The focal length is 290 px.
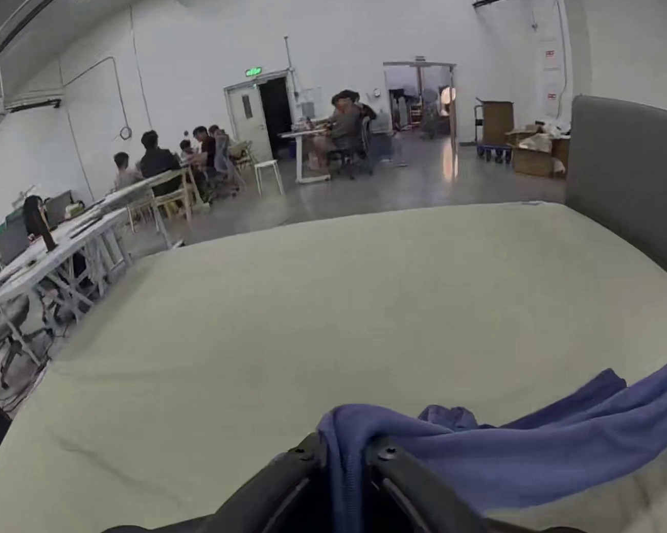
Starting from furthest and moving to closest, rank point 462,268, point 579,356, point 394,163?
point 394,163 → point 462,268 → point 579,356

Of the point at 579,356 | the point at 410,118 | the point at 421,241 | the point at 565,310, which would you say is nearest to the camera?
the point at 579,356

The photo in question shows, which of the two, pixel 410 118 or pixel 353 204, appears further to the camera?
pixel 410 118

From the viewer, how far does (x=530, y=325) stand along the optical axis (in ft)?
1.542

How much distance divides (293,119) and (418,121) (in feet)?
9.335

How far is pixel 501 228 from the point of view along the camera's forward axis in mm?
862

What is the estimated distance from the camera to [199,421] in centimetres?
39.1

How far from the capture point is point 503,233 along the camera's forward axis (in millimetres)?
838

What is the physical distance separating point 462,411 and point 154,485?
1.522 ft

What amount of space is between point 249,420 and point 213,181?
4.325 meters

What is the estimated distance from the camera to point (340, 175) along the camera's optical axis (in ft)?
14.123

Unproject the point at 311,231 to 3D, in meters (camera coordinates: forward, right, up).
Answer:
(1.039, -0.078, 0.128)

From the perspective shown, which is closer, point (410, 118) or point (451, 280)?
point (451, 280)

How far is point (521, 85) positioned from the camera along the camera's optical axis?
546.5cm

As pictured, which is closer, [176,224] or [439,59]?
[176,224]

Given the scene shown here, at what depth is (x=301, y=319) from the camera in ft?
1.952

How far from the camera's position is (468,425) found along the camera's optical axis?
1.041 ft

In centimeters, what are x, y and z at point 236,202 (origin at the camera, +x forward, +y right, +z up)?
(391.5, -134.6, 92.2)

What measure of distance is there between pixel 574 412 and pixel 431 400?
0.229 m

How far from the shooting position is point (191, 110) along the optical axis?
5587mm

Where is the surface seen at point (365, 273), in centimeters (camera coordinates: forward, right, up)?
(72.1, 8.0, -1.6)

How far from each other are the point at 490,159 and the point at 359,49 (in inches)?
142.93

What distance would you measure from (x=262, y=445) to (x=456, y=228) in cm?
83.7
